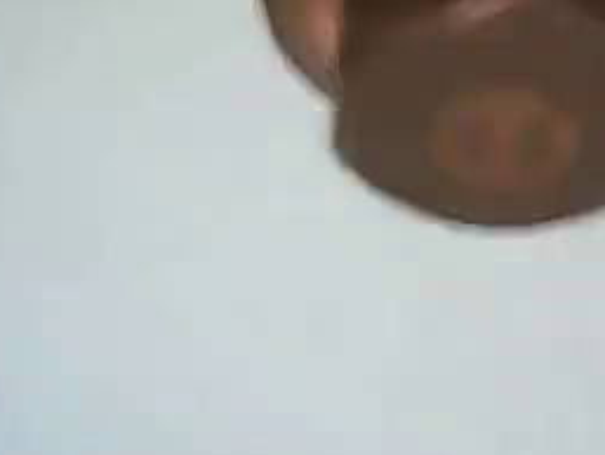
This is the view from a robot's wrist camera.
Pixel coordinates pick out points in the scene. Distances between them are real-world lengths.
- How far off is the spot at pixel column 100, row 76 from the spot at pixel column 198, row 269? Round it. Write numbers in words.
- five centimetres
- i need the depth for the spot at pixel column 137, row 48
Round it. Write numbers in words.
- twenty centimetres
- How far away from the viewer does the spot at pixel column 236, row 76 sit? Round it. Write numbers in words.
- twenty centimetres
- The spot at pixel column 100, row 196 — depth? Round it. Write numbers in words.
- twenty-one centimetres
- Tell me if the spot at pixel column 100, row 76 is beyond 13 centimetres from the camera.
- yes
- 52 centimetres — is the spot at pixel column 198, row 269 closer than that to the camera?
- yes
